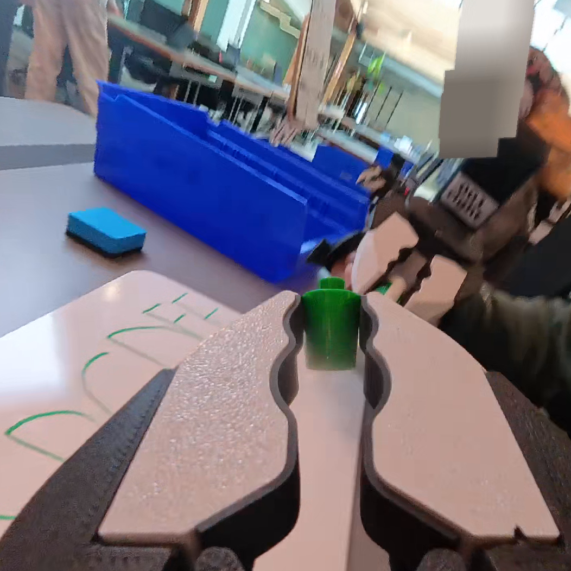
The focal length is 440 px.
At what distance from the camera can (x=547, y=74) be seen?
1.119 m

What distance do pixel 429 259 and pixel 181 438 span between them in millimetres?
277

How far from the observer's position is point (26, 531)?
0.064 m

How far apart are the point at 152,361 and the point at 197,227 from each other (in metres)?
0.254

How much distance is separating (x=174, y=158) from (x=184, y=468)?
1.587ft

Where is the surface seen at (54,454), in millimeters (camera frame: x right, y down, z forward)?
(-110, 83, 216)

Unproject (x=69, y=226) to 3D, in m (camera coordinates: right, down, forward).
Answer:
(-0.184, -0.047, 0.411)

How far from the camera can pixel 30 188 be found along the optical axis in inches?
18.53

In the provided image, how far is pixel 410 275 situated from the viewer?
325 mm

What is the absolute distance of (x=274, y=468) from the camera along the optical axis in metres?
0.071

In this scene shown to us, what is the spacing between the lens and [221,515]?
0.064 meters

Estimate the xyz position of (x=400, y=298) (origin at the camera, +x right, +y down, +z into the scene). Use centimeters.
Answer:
(7.0, 1.0, 25.7)

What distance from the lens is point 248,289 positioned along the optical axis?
467 millimetres

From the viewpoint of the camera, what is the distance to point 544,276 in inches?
46.83

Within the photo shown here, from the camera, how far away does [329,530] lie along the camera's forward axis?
232 mm
